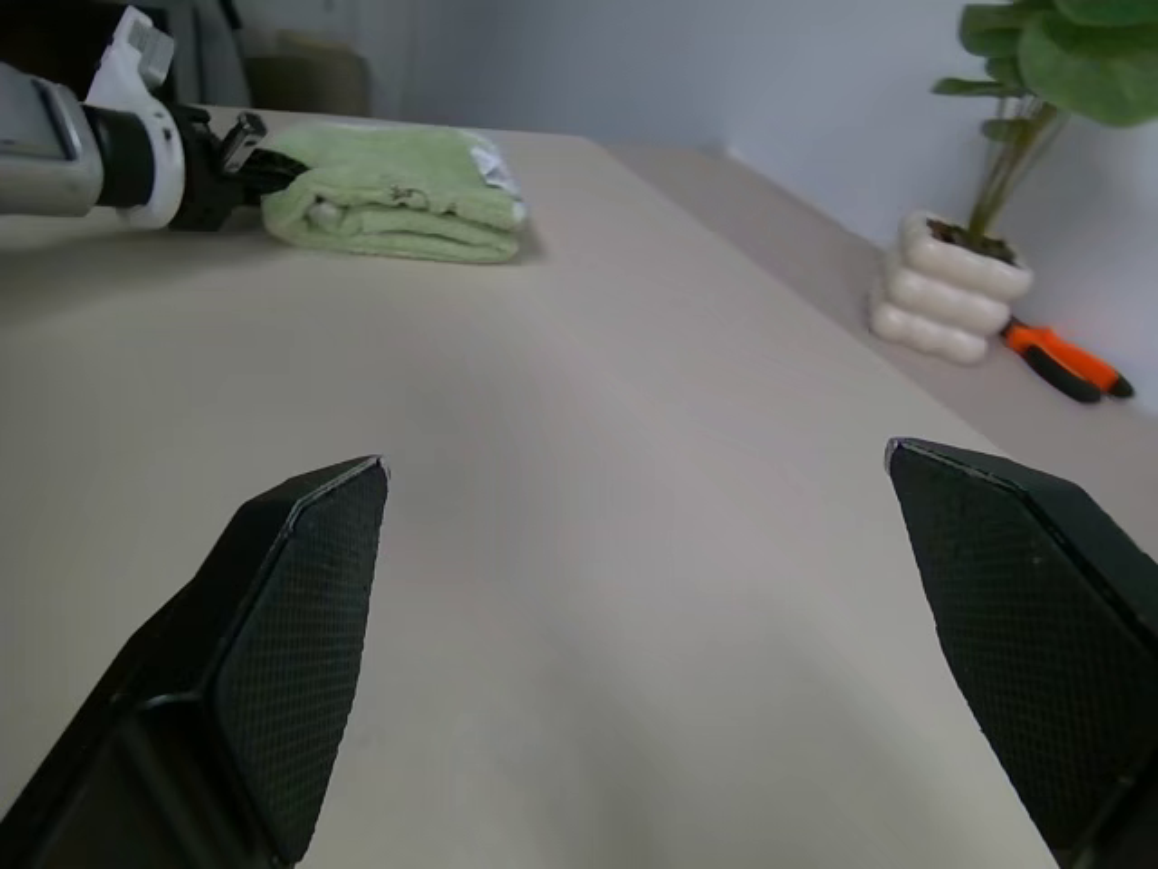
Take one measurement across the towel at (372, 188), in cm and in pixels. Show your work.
True size ≈ 14.1 cm
Endpoints: (292, 182), (521, 201)
Size in the image = √((521 - 292)² + (201 - 182)²) = 230 px
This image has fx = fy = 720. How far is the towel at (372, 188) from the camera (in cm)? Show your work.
Distance = focal length · true size / size in the image = 720 · 14.1 / 230 = 44.1 cm
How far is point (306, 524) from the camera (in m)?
0.07
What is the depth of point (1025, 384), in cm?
52.3
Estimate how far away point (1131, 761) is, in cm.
6.0
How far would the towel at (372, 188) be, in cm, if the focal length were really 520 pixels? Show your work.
Distance = focal length · true size / size in the image = 520 · 14.1 / 230 = 31.9 cm
